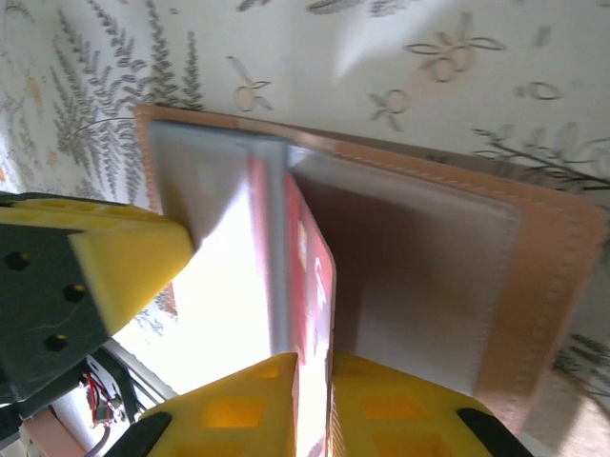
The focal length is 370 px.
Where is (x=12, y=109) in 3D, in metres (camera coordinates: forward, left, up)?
(0.258, 0.207, 0.083)

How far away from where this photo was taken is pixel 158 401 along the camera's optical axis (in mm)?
294

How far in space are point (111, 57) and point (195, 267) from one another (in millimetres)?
97

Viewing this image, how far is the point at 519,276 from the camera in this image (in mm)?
82

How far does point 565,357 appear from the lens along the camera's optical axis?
8.6 centimetres

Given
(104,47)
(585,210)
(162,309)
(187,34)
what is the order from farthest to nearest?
1. (162,309)
2. (104,47)
3. (187,34)
4. (585,210)

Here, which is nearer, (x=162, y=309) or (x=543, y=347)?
(x=543, y=347)

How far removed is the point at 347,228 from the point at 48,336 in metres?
0.099

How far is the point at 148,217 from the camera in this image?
0.144 meters

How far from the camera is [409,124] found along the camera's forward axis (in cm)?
8.9

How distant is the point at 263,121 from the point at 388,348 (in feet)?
0.262

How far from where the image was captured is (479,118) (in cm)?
8.0

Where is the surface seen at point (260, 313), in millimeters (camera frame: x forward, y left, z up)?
(144, 18, -33)

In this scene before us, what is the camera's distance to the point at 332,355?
86mm

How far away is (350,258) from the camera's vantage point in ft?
0.358

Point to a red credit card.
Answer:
[320, 276]

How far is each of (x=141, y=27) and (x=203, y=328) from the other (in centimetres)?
13.4

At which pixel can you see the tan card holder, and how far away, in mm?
(553, 286), 80 mm

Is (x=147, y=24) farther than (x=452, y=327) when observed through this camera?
Yes
